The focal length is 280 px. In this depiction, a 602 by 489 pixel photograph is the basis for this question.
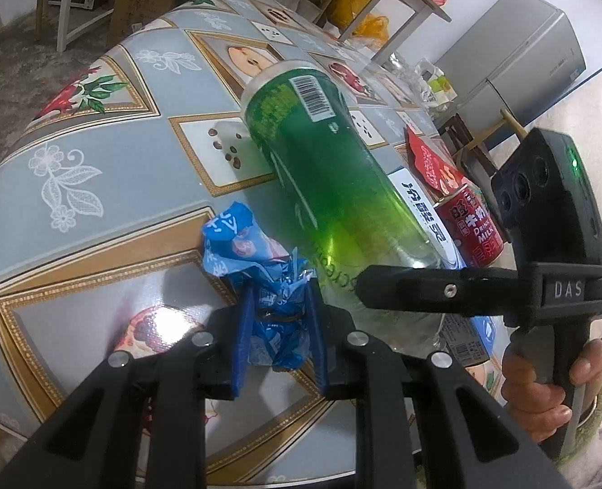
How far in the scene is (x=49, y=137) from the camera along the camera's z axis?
99mm

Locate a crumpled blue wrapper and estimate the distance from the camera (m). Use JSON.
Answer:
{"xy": [255, 276], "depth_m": 0.112}

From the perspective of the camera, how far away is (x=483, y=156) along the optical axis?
1206 millimetres

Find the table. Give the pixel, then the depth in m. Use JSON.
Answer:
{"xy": [99, 185], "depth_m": 0.113}

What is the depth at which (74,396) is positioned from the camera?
0.047 m

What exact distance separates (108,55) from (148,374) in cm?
23.9

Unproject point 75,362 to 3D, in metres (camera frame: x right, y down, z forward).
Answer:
(-0.089, 0.051, 0.077)

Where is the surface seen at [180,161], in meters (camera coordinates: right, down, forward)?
(-0.072, -0.049, 0.149)

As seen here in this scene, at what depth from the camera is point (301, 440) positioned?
12.1 centimetres

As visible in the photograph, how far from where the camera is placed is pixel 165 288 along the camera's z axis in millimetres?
116

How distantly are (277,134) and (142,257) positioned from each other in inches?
3.90

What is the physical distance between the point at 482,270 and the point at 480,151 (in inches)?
58.54

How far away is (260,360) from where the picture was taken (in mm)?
118

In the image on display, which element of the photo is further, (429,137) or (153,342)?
(429,137)

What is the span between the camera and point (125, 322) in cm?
9.8

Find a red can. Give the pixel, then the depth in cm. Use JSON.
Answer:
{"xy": [476, 230], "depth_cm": 25.8}

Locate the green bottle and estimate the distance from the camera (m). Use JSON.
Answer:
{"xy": [316, 167], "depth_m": 0.141}

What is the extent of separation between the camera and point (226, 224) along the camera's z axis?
4.21 inches

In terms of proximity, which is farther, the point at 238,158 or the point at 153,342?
the point at 238,158

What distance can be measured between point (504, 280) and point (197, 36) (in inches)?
12.75

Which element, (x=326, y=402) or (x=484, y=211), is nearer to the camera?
(x=326, y=402)
